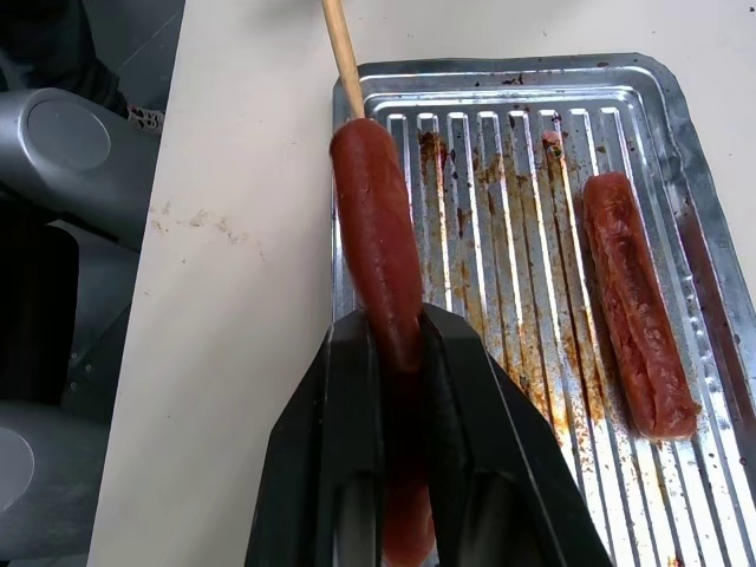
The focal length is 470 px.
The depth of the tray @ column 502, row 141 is 19.3 cm.
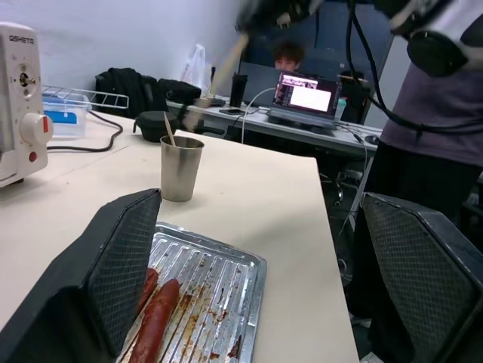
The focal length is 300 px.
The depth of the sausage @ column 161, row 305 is 23.3 cm.
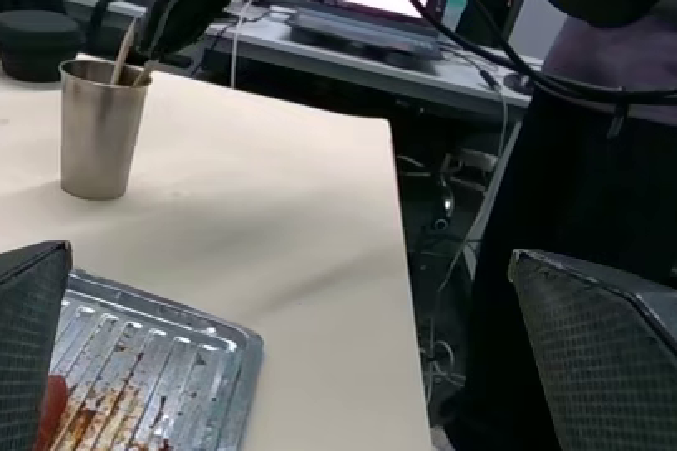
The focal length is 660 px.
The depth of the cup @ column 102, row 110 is 41.0 cm.
